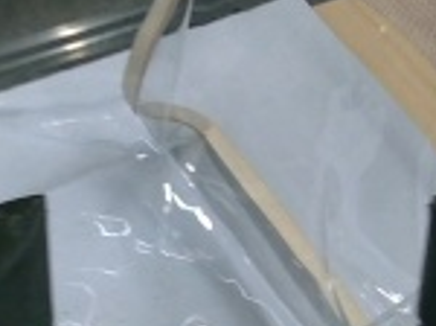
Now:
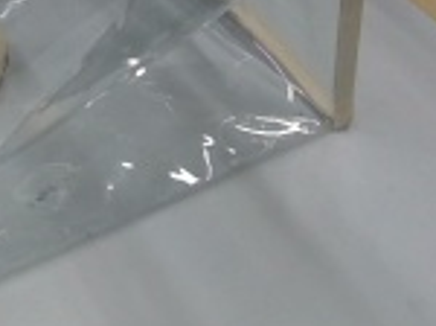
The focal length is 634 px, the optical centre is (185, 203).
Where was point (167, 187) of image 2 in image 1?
out of view
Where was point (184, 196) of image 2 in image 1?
out of view
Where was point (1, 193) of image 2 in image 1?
out of view
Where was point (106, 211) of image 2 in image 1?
out of view
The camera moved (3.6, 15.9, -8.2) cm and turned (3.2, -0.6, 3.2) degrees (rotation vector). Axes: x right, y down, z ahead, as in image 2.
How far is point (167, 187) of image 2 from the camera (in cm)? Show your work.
Match in image 1: out of view, so can't triangulate
Depth by eye ≈ 31.3 cm
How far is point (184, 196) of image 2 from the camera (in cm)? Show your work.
Match in image 1: out of view, so can't triangulate
Depth by eye ≈ 31.0 cm
